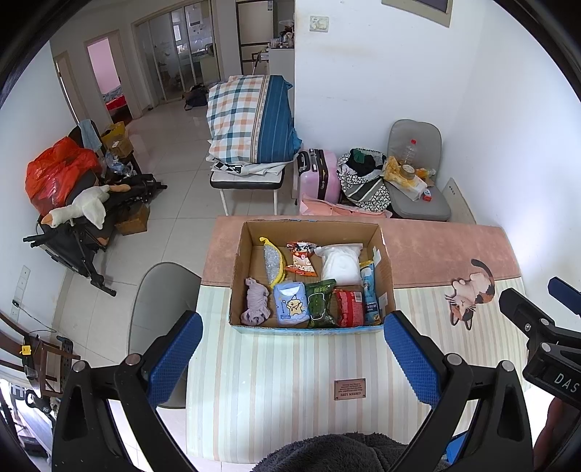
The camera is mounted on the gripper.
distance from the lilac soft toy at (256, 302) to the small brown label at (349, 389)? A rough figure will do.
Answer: Approximately 29 cm.
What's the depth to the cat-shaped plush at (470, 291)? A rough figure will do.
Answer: Approximately 53 cm.
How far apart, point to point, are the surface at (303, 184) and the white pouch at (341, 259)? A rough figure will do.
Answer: Approximately 75 cm.
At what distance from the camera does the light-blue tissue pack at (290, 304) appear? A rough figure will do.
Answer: Approximately 49 cm.
